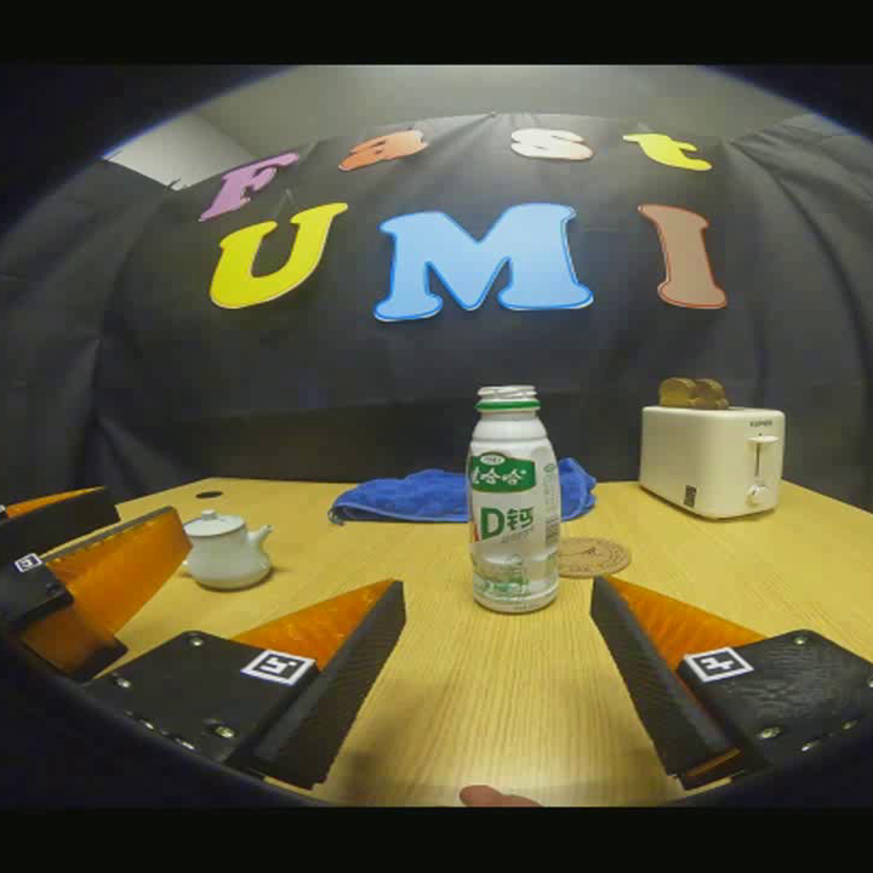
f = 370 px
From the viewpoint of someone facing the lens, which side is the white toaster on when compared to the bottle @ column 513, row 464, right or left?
left

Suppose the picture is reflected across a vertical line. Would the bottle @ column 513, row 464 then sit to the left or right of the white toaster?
right

